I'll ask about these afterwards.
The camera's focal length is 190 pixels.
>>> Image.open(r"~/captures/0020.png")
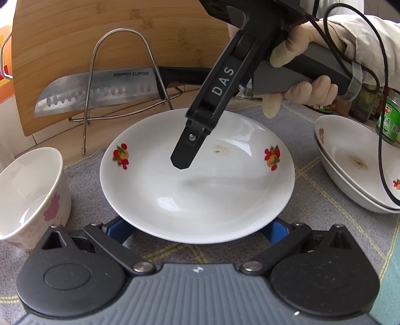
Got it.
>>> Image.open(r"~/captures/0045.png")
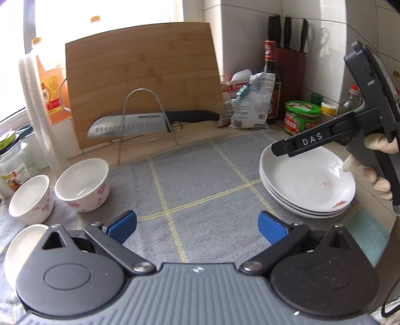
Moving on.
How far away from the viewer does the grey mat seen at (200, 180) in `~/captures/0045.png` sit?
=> 13.2 in
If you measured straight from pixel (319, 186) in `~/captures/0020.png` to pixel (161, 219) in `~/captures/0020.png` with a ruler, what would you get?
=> 6.7 in
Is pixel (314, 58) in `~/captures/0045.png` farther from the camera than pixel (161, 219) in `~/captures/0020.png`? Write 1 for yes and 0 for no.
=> 1
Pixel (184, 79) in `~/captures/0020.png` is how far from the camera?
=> 9.4 in
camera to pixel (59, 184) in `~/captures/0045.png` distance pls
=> 10.5 in
